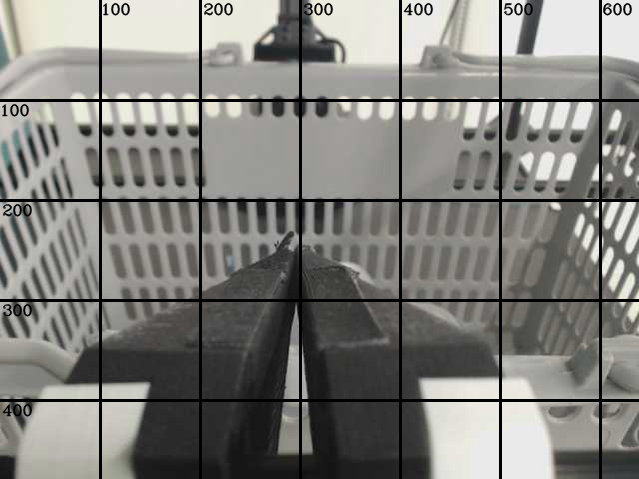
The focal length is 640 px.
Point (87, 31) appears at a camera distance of one hundred fourteen centimetres.
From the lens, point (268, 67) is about forty-one centimetres away.
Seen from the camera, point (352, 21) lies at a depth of one hundred eleven centimetres.
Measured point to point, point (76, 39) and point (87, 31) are three centimetres apart.
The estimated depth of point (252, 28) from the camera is one hundred twelve centimetres.
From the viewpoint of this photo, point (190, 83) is forty-two centimetres away.
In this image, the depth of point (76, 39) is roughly one hundred fourteen centimetres.
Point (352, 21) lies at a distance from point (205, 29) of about twenty-six centimetres.
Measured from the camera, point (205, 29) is one hundred twelve centimetres away.
